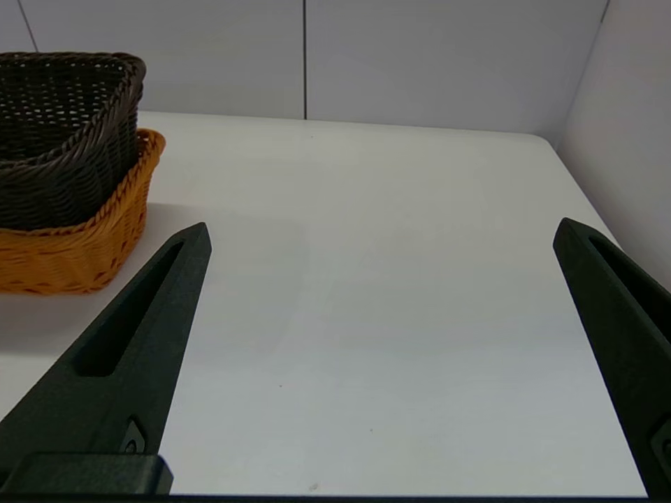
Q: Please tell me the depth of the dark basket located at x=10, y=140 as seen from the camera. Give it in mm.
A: It's roughly 492 millimetres from the lens.
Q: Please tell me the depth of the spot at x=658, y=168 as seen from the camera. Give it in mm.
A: It's roughly 477 millimetres from the lens.
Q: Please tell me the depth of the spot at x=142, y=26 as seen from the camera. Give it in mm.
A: It's roughly 641 millimetres from the lens.
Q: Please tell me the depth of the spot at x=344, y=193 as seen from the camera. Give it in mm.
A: It's roughly 531 millimetres from the lens.
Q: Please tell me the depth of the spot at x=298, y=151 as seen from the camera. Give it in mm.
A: It's roughly 614 millimetres from the lens.
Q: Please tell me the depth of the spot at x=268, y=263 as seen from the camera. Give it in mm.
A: It's roughly 428 millimetres from the lens.
